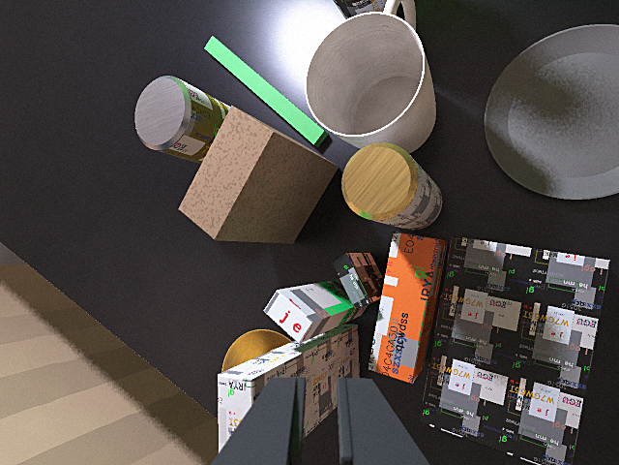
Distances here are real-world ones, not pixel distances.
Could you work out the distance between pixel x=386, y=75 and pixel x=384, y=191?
7in
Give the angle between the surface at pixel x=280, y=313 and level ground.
0°
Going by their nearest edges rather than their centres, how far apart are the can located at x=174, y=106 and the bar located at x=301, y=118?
1in
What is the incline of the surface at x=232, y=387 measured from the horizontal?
0°
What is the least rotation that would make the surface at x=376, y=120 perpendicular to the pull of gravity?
0°
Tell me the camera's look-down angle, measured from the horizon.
64°
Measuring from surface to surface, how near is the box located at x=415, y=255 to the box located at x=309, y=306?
1in
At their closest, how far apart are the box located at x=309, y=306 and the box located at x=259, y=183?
3in
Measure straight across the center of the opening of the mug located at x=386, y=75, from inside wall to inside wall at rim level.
4in
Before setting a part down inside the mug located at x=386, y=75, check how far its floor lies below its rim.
4in
